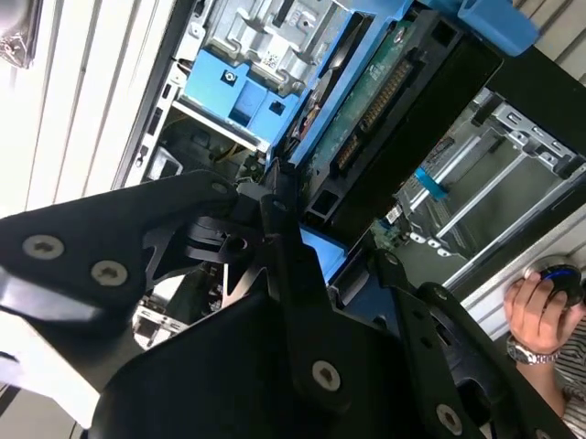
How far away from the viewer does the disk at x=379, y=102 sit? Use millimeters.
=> Its depth is about 112 millimeters.
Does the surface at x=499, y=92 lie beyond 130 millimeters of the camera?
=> yes
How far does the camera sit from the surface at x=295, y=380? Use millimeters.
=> Depth: 61 millimeters.
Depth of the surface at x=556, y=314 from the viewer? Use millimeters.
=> The surface at x=556, y=314 sits about 508 millimeters away.
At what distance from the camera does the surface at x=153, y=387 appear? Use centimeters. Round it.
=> About 6 centimeters.
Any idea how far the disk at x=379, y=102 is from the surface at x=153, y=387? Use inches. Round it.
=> About 4 inches apart.
